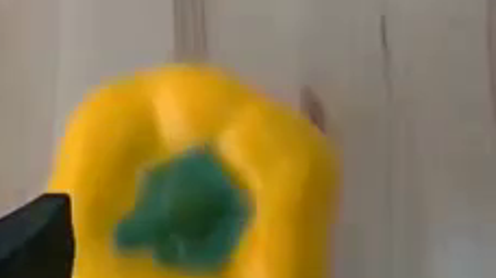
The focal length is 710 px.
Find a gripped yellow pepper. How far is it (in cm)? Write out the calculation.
Location: (199, 170)
Endpoints: (57, 160), (325, 271)
Apparent size = √((325 − 57)² + (271 − 160)²) = 290 px
Real size ≈ 6.8 cm
Depth = focal length × real size / apparent size = 710 × 6.8 / 290 = 16.6 cm
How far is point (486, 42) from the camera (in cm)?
24.6
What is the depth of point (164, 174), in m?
0.16
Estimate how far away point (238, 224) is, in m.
0.16
